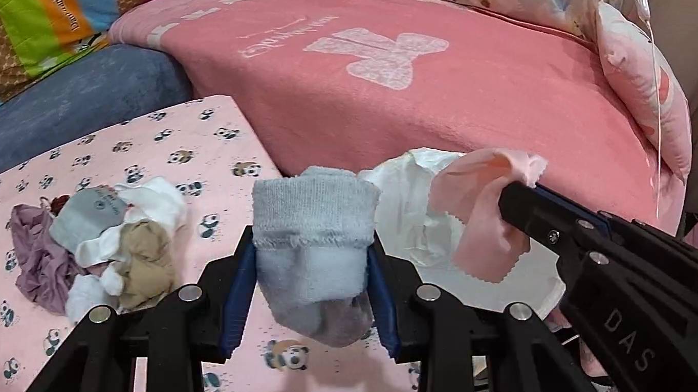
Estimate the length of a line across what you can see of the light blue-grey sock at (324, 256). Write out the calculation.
Real size ≈ 3.6 cm
Edges: (257, 252), (365, 259)
Apparent size = √((365 - 257)² + (259 - 252)²) = 108 px
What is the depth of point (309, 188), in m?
0.10
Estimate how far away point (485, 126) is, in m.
0.37
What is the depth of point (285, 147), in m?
0.60
